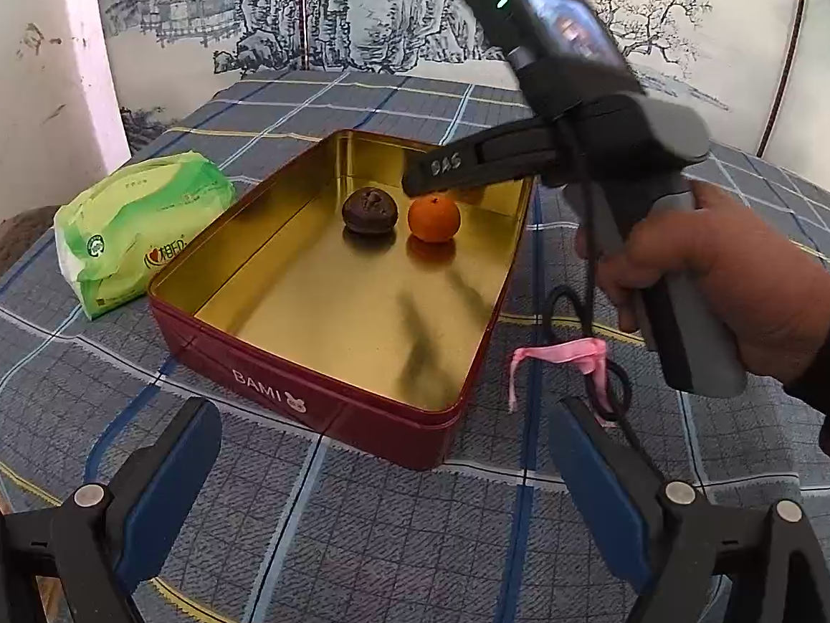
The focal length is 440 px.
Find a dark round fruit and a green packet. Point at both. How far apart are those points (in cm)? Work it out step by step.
Dark round fruit: pixel (370, 211), depth ≈ 32.1 cm
Green packet: pixel (122, 228), depth ≈ 25.3 cm
Difference in the image plane ≈ 16.2 cm
Depth difference = 32.1 − 25.3 = 6.8 cm
Straight-line distance = √(difference in the image plane² + depth difference²) = √(16.2² + 6.8²) = 17.6 cm
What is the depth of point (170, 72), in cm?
80.5
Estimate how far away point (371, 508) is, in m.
0.181
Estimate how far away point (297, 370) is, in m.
0.182
